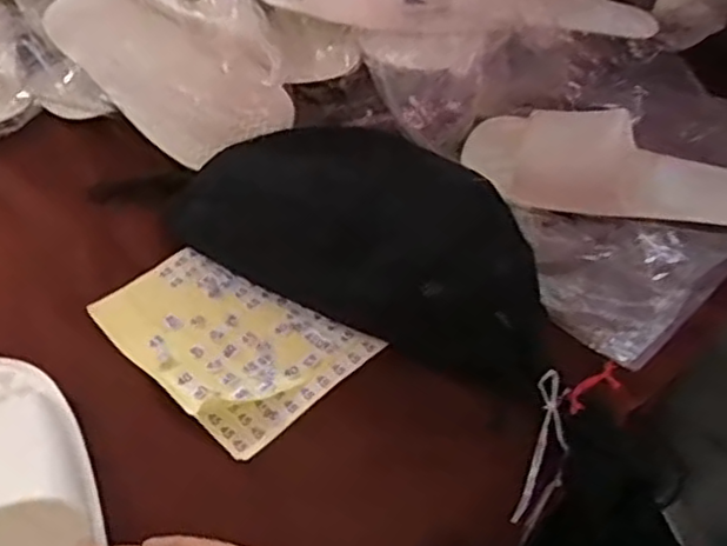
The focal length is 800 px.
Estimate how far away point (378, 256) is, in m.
0.546
